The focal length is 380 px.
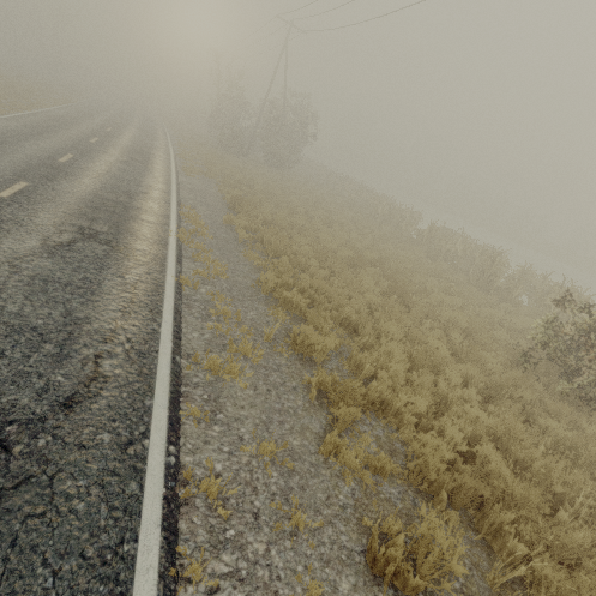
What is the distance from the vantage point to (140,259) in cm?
812

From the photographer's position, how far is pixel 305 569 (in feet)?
12.2

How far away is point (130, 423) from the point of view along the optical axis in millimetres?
4359

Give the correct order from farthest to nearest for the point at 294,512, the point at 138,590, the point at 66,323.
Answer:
the point at 66,323 → the point at 294,512 → the point at 138,590

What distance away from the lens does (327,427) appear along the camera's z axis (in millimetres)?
5545

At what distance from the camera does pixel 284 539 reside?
155 inches

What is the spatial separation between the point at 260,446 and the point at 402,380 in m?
3.17

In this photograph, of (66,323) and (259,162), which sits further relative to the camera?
(259,162)

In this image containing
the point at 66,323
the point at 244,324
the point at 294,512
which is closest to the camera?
the point at 294,512

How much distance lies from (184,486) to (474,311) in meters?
11.8

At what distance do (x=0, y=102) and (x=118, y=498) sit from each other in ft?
86.5

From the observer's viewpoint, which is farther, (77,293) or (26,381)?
(77,293)

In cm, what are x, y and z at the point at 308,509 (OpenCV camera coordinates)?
(13, 224, 430)

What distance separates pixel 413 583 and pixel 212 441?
247 cm

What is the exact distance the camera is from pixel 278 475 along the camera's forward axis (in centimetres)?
457

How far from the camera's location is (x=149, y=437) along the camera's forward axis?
14.1 ft

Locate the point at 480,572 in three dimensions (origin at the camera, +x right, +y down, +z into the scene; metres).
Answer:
(1.96, 2.92, 4.26)

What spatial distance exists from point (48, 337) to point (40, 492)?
2255 mm

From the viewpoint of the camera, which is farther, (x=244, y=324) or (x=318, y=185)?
(x=318, y=185)

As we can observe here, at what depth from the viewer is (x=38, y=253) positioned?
22.6ft

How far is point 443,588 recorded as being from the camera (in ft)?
11.9

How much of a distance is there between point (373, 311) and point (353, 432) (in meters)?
5.15

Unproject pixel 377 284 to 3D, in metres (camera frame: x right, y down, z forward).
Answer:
(2.60, -0.47, 12.39)
